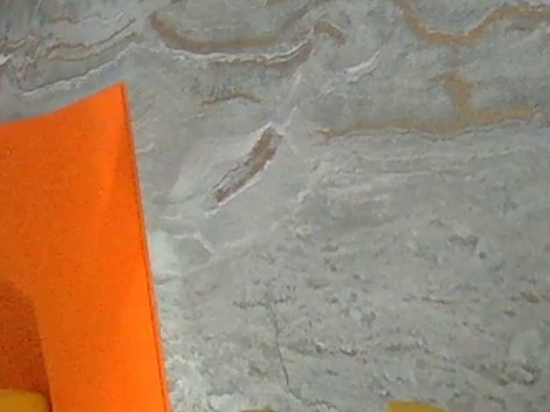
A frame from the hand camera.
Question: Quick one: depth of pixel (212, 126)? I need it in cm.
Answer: 15.2

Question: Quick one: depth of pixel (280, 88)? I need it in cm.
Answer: 13.8

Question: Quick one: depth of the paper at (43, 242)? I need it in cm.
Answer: 19.7

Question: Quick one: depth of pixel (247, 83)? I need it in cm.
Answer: 14.4

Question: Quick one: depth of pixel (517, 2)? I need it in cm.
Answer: 10.3

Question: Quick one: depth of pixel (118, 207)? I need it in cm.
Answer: 17.6

